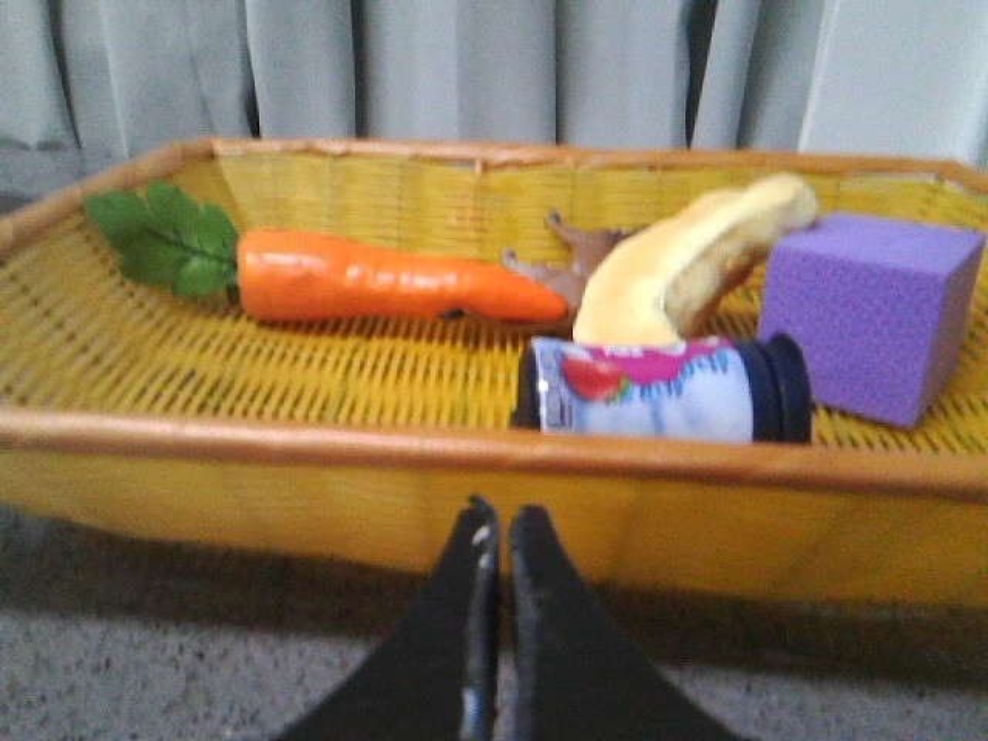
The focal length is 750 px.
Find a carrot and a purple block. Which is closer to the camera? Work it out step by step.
Carrot: pixel (297, 277), depth: about 31.7 cm
Purple block: pixel (869, 292), depth: about 26.6 cm
Depths: 26.6 < 31.7
Closer to the camera: purple block
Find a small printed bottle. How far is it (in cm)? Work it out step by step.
Position in the image: (721, 389)
Endpoints: (520, 383), (810, 389)
Size in pixels = sqrt((810 - 520)^2 + (389 - 383)^2) = 290 px
True size: about 8.4 cm
Depth = focal length * true size / size in pixels = 750 * 8.4 / 290 = 21.7 cm
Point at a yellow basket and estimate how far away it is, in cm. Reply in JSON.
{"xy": [386, 392], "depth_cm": 29.2}
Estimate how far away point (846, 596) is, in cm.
19.1
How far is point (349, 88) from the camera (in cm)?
60.1
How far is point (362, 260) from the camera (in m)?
0.32
